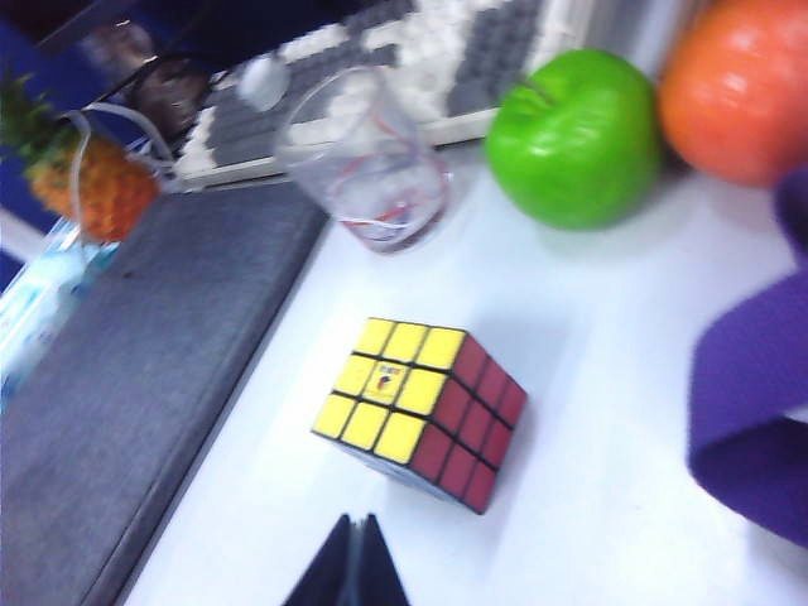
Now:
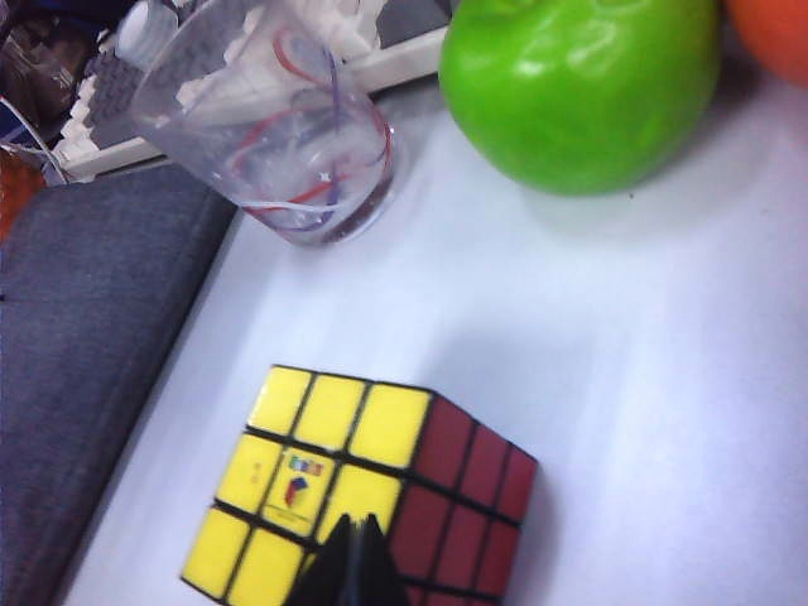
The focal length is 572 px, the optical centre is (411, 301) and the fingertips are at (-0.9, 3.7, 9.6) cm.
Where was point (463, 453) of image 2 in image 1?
[481, 371]
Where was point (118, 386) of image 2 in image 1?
[237, 341]
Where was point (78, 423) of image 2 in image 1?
[207, 364]
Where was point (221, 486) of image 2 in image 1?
[338, 383]
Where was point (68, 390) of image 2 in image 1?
[197, 342]
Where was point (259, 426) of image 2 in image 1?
[361, 350]
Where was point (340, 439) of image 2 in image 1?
[411, 356]
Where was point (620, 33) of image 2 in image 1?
[596, 136]
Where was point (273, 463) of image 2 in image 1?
[370, 369]
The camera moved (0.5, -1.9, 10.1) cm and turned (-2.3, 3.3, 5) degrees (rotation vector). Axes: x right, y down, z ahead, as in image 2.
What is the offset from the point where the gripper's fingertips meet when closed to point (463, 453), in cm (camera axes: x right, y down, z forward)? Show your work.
Match in image 1: (481, 371)
Lens distortion: small
Corrected for the turn = (481, 371) rotated by (2.3, -3.3, -5) degrees = (452, 343)
Parallax in y = 343 − 453 = -110 px
Pixels from centre = 343 − 301 = 42 px
Depth = (focal length × move down − pixels from centre × move ahead) ÷ parallax = (572 × (-1.9) − 42 × 10.1) ÷ (-110) = (-1086.8 − 424.2) ÷ (-110) = -1511 ÷ (-110) = 13.7 cm
Right of the camera = (x − centre x) × depth ÷ focal length = (463 − 411) × 13.7 ÷ 572 = 1.2 cm
Down from the camera = (y − centre y) × depth ÷ focal length = (453 − 301) × 13.7 ÷ 572 = 3.6 cm
Offset = (right, down, depth) − fingertips = (1.2, 3.6, 13.7) − (-0.9, 3.7, 9.6) = (2.1, -0.1, 4.1) cm
Between the fingers? no
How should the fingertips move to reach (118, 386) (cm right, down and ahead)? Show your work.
Match in image 1: (237, 341)
Lens distortion: small
Corrected for the turn = (237, 341) rotated by (2.3, -3.3, -5) degrees = (204, 335)
Parallax in x = 204 − 118 = 86 px
Pixels from centre = 204 − 411 = -207 px
Depth = (focal length × move right − pixels from centre × move ahead) ÷ parallax = (572 × 0.5 − (-207) × 10.1) ÷ 86 = (286 − (-2090.7)) ÷ 86 = 2376.7 ÷ 86 = 27.6 cm
Right of the camera = (x − centre x) × depth ÷ focal length = (118 − 411) × 27.6 ÷ 572 = -14.1 cm
Down from the camera = (y − centre y) × depth ÷ focal length = (386 − 301) × 27.6 ÷ 572 = 4.1 cm
Offset = (right, down, depth) − fingertips = (-14.1, 4.1, 27.6) − (-0.9, 3.7, 9.6) = (-13.2, 0.4, 18.0) cm
Between the fingers? no
